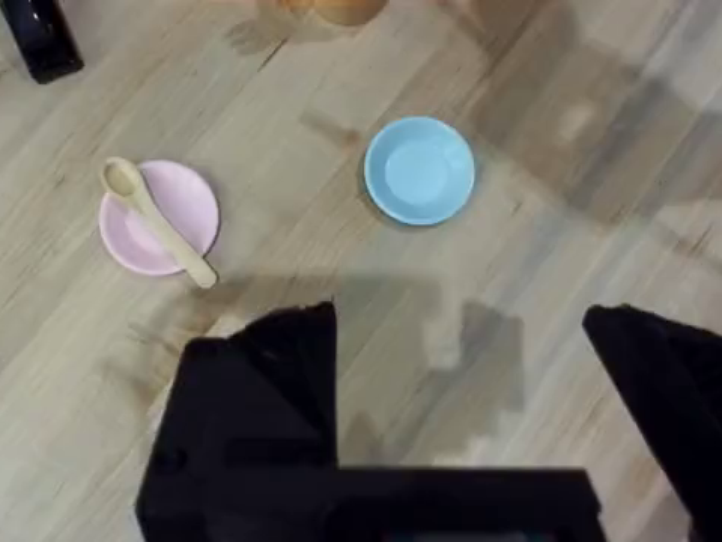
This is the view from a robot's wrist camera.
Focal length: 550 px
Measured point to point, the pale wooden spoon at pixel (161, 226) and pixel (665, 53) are 16 inches apart.
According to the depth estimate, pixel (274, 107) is 16 inches from the camera.
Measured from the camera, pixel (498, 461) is 15 inches away.
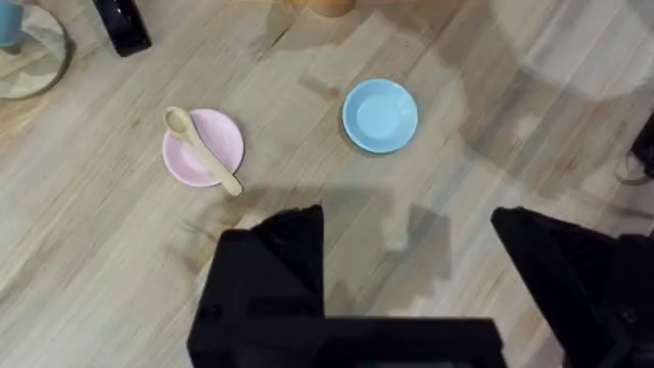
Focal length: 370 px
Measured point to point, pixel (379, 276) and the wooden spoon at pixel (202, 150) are 9 inches apart.
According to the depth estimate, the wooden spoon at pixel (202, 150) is 15 inches from the camera.
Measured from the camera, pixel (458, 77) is 16 inches away.
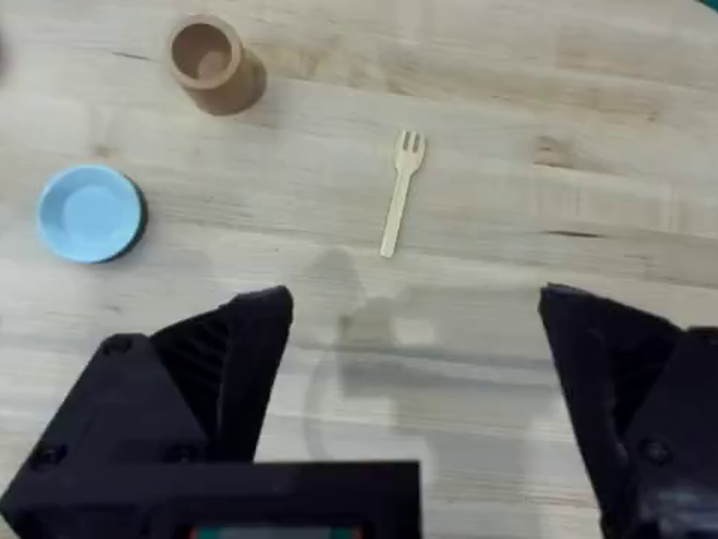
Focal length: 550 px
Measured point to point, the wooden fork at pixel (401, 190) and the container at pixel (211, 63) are 7 inches apart.
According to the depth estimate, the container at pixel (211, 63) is 18 inches from the camera.
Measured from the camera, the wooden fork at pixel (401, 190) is 18 inches away.
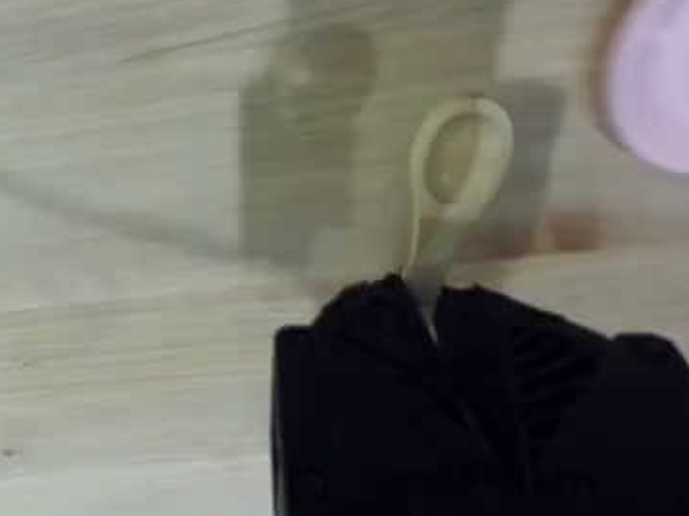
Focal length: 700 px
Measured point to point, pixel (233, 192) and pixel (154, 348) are 3 inches apart.
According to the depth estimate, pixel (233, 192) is 10 inches from the camera.
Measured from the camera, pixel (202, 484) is 13 inches away.
